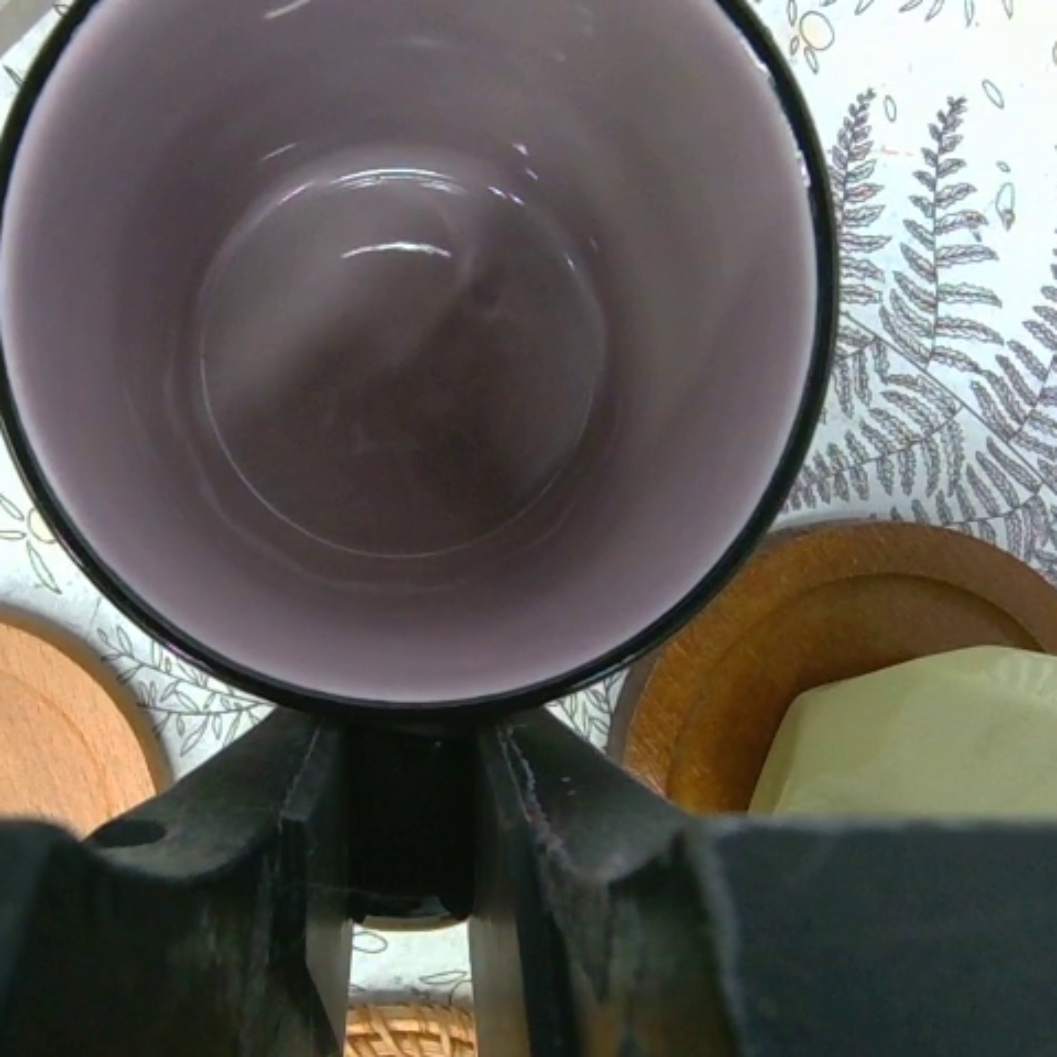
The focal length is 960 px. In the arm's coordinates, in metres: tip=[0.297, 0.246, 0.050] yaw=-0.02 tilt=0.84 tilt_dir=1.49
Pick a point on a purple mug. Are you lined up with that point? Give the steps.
Purple mug: at (410, 241)
Spot straight below the gripper: (411, 656)
Error right in the image ≈ 0.000 m
Error up in the image ≈ 0.066 m
Image right, in the arm's axes = (cos(yaw), sin(yaw)) = (cos(-0.02), sin(-0.02)) = (1.000, -0.020)
Image up, in the arm's axes = (-sin(yaw), cos(yaw)) = (0.020, 1.000)
Move = error right × image right + error up × image up = 0.000 × (1.000, -0.020) + 0.066 × (0.020, 1.000) = (0.001, 0.066) m
New position = tip + move = (0.297, 0.246) + (0.001, 0.066) = (0.298, 0.312) m
Distance to move = √(0.001² + 0.066²) = 0.066 m
Lined up (within 0.02 m)? 0.066 ≥ 0.02, so no
